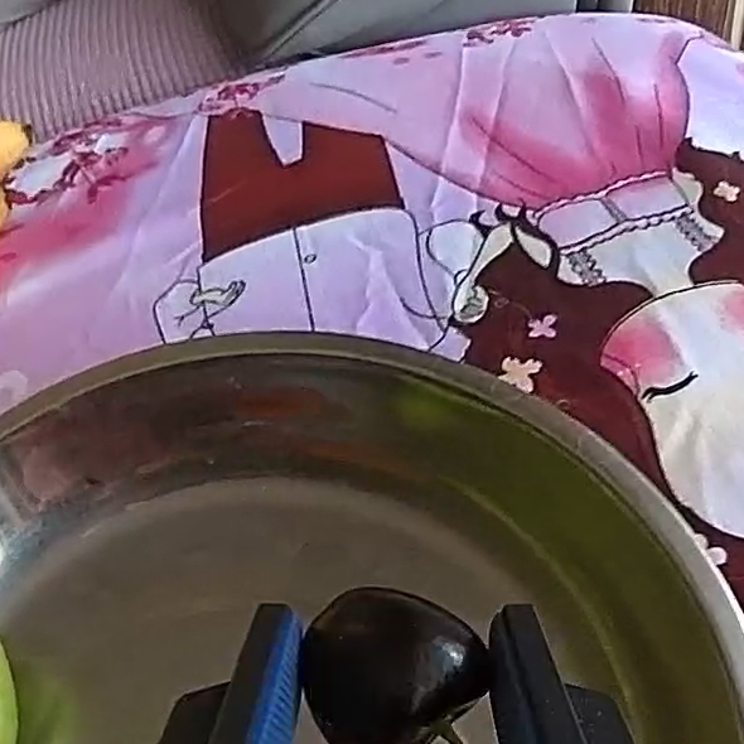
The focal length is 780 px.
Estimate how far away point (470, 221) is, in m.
0.28
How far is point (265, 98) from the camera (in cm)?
35.9
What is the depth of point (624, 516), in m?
0.17
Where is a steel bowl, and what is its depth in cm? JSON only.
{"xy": [122, 521], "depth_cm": 21.2}
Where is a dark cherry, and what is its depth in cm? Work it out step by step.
Position in the image: (389, 668)
Opposite edges: (326, 605), (442, 732)
Size in pixels = sqrt((442 - 326)**2 + (732 - 605)**2) = 172 px
Real size ~ 2.7 cm
Distance from the camera = focal length * real size / size in pixels = 780 * 2.7 / 172 = 12.2 cm
